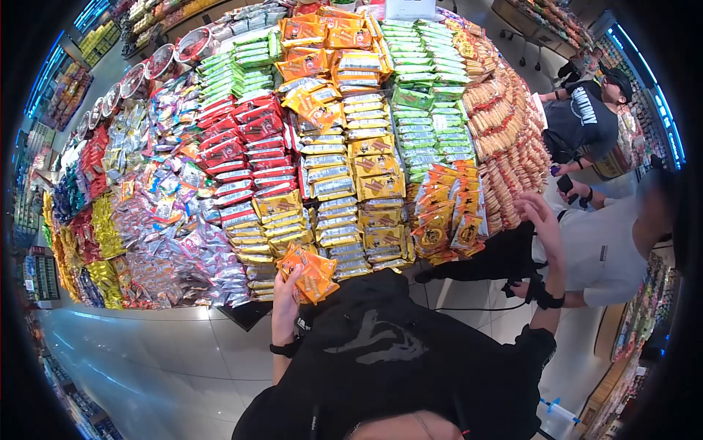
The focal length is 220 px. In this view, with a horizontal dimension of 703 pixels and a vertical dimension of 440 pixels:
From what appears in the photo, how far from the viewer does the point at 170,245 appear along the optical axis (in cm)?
60.9

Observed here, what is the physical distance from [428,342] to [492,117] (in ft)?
2.76

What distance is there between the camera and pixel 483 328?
1.57m

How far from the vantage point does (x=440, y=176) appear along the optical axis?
0.61 meters

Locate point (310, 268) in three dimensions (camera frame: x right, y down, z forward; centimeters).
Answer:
(-8.5, 10.8, 48.4)

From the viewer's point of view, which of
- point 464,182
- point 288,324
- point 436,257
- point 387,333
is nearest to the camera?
point 387,333

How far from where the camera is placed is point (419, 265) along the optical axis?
156.7cm

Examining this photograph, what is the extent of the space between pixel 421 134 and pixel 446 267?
3.774 feet

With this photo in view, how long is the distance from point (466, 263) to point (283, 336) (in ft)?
4.40

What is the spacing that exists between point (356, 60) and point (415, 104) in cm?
24.5

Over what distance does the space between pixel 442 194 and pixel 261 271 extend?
0.64 m

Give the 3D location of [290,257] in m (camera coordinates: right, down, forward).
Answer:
(-0.131, 0.084, 0.484)

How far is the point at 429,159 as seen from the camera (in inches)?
25.90

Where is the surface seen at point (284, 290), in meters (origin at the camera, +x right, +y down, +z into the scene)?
(-0.140, 0.155, 0.458)

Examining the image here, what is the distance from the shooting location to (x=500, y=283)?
158.6cm

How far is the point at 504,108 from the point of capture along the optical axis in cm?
70.7

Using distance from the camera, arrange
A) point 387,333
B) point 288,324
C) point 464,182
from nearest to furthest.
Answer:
point 387,333, point 288,324, point 464,182

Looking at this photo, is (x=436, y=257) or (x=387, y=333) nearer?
(x=387, y=333)

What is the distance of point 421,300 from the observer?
1.60 meters

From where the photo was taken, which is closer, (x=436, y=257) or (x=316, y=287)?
(x=316, y=287)

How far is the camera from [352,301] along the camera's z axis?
0.51 metres

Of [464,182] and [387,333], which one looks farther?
[464,182]

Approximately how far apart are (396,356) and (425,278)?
141.7cm
